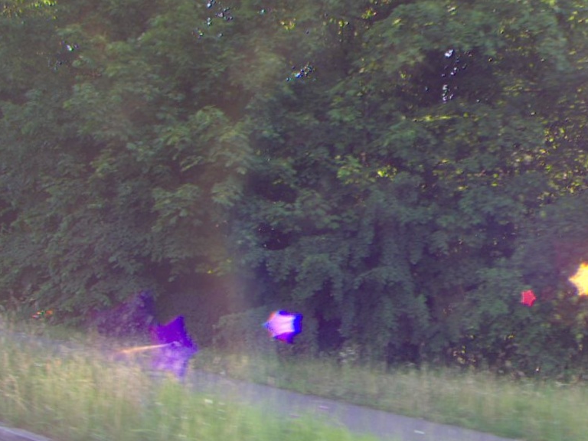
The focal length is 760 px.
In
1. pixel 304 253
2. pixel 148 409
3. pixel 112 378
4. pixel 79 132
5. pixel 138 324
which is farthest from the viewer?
pixel 138 324

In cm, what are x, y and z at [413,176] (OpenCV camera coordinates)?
(258, -90, 1612)

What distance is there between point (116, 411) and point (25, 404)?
108cm

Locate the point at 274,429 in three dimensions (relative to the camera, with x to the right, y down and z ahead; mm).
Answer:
(-174, 1824, 6797)

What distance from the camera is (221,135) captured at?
1426 cm

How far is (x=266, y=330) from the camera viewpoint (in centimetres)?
1408

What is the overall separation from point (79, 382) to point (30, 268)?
38.1 ft

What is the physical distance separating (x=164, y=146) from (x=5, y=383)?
753 cm

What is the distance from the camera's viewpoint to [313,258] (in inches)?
572

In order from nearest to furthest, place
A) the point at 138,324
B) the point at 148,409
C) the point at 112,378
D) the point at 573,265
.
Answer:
the point at 148,409 → the point at 112,378 → the point at 573,265 → the point at 138,324

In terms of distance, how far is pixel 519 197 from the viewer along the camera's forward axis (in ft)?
47.7

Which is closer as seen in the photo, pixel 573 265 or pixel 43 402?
pixel 43 402

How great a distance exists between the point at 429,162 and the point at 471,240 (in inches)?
67.0

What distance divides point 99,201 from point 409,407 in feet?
29.9

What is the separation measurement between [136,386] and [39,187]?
11479 millimetres

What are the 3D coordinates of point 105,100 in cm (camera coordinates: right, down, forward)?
(-349, -212, 1543)

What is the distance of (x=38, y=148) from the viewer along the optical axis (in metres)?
18.0

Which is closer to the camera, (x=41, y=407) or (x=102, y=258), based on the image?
(x=41, y=407)

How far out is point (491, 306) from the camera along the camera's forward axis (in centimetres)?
1330

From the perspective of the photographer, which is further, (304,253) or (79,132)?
(79,132)

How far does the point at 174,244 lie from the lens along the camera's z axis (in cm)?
1628

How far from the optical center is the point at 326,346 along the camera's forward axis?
15112mm

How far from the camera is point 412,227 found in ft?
50.1
